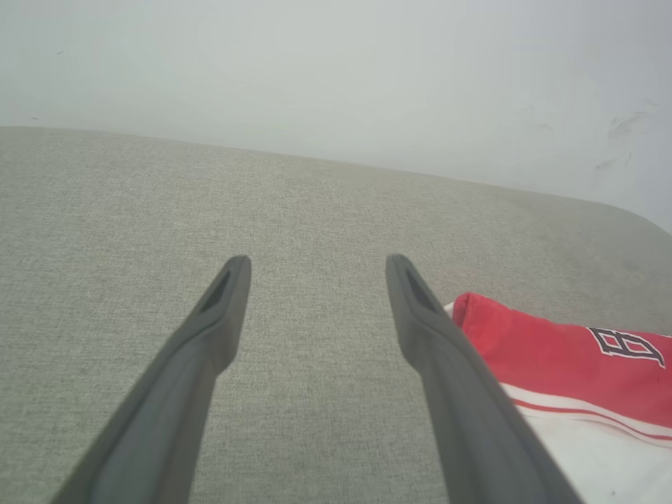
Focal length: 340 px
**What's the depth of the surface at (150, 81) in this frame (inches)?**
20.6 in

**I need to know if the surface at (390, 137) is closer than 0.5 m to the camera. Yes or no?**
No

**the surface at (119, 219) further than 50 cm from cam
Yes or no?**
No

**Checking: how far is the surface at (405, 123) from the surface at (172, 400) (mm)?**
644 mm

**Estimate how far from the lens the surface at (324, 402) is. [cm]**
20.7 cm

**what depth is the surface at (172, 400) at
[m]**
0.062 m

